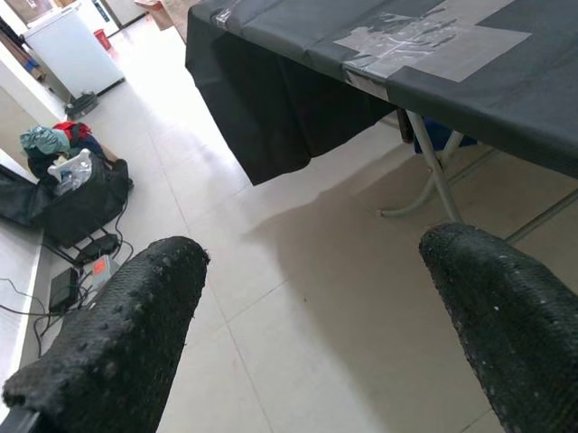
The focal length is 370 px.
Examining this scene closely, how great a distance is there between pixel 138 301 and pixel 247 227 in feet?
3.90

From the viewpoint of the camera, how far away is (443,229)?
3.70 inches

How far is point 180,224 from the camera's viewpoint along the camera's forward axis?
141.5 cm

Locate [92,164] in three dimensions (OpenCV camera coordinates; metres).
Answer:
(-0.897, -0.241, 1.639)

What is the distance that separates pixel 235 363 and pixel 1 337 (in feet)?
2.57

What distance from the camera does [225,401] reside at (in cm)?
87.0

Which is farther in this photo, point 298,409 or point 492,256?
point 298,409

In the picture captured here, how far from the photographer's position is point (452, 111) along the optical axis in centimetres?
20.3

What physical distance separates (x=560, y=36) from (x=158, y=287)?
241mm

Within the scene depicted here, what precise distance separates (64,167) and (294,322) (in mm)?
1397

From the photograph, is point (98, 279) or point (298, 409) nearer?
point (298, 409)

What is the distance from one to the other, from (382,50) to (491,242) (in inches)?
9.20

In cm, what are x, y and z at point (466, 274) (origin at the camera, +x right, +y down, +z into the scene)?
(3.8, 1.2, 8.0)

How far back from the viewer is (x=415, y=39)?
0.26 m

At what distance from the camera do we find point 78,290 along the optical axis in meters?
1.33

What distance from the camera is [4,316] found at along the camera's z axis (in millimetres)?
1185

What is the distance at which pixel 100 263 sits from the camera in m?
1.27

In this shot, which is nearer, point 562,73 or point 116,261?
point 562,73

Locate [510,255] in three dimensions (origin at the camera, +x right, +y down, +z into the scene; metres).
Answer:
(0.043, 0.008, 0.072)

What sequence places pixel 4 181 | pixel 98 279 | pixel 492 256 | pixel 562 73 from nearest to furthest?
pixel 492 256 → pixel 562 73 → pixel 98 279 → pixel 4 181

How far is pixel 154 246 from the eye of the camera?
0.09 meters

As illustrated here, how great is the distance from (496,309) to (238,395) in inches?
35.74

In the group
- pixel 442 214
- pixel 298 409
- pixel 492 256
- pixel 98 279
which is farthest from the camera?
pixel 98 279
